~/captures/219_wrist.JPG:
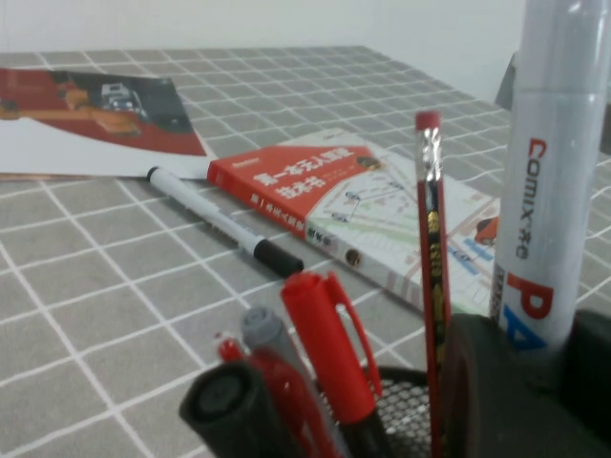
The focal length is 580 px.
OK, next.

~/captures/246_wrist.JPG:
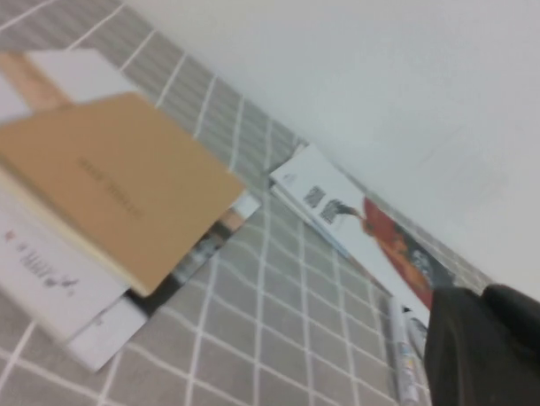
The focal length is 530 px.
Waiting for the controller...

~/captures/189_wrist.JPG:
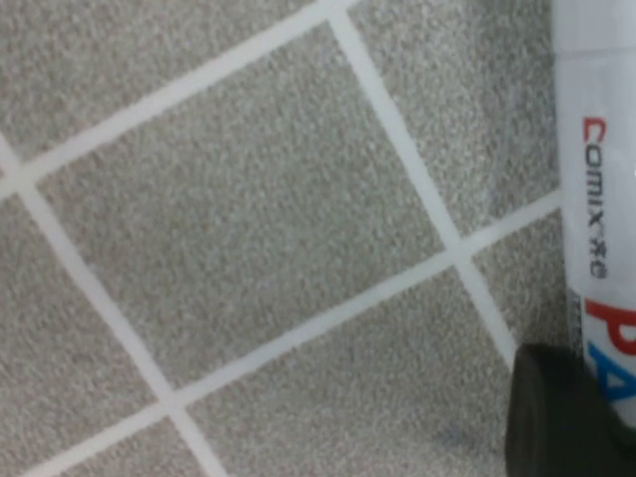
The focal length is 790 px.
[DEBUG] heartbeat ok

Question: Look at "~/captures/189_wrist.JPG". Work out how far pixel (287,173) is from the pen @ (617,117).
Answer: Approximately 0.044 m.

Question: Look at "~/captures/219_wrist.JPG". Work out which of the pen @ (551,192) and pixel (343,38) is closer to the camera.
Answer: The pen @ (551,192).

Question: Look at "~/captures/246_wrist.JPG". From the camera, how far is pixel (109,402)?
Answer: Approximately 0.278 m.

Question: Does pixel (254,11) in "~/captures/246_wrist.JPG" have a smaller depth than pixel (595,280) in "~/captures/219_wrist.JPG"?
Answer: No.

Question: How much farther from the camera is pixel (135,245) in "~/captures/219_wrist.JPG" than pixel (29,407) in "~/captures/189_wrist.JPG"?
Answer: 0.243 m.

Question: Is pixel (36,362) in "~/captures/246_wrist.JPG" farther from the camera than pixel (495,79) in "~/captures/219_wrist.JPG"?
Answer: No.

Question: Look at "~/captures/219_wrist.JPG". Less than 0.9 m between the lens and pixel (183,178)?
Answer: Yes.

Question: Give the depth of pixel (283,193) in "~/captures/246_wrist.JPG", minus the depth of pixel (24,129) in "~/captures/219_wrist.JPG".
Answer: 0.151 m.

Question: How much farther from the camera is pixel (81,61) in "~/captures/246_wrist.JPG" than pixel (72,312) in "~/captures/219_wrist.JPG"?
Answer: 0.210 m.

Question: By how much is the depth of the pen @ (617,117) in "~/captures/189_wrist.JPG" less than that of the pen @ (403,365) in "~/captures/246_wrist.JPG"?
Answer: 0.401 m.

